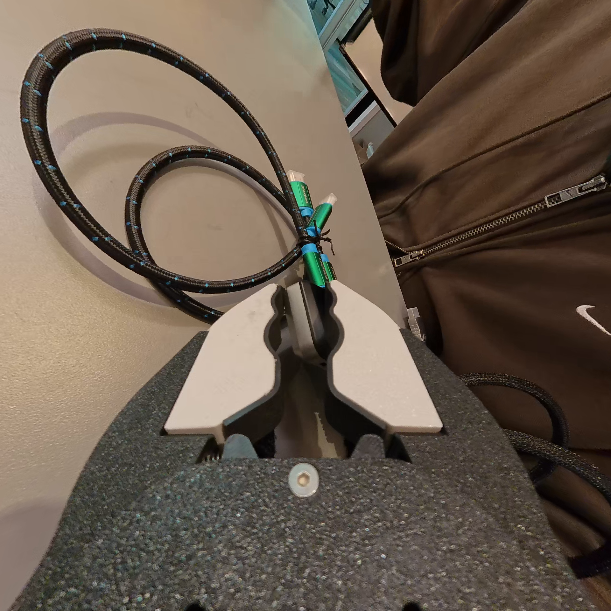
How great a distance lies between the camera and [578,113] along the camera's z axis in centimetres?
19.6

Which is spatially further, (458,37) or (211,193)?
(458,37)

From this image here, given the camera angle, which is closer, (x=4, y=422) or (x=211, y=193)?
(x=4, y=422)

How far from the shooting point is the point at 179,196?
0.152 m

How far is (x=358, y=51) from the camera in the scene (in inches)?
22.30

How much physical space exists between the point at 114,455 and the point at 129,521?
1.8 cm

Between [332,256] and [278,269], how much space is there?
8.6cm

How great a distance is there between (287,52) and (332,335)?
0.389 metres

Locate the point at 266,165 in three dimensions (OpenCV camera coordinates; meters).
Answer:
(-0.033, -0.118, 0.216)

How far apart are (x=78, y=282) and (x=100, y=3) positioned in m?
0.190

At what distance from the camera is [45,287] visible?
10.0cm

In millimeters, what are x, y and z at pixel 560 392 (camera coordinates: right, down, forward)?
(190, 65, 191)

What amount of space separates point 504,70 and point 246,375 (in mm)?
345

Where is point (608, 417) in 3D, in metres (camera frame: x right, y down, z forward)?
(0.205, 0.076, 0.174)

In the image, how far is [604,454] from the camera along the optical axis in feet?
0.594

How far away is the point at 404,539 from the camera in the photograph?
0.042m

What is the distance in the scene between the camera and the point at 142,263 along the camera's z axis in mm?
109

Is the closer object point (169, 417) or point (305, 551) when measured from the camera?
point (305, 551)

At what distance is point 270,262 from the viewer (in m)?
0.183

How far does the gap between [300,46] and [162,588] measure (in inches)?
19.87

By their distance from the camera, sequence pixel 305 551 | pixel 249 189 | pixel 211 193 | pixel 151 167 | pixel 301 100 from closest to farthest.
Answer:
pixel 305 551 < pixel 151 167 < pixel 211 193 < pixel 249 189 < pixel 301 100

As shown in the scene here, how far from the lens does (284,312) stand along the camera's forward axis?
0.131 metres

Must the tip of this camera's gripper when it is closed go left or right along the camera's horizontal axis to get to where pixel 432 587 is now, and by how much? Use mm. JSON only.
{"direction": "right", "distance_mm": 20}

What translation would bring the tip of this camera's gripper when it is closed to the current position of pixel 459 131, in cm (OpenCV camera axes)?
(15.3, -16.2, 11.0)

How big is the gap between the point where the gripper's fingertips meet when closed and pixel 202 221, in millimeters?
76

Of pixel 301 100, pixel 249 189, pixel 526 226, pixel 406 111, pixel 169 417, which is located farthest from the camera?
pixel 406 111

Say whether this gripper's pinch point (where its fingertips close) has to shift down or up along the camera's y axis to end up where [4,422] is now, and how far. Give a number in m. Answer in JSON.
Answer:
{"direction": "down", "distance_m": 0.048}
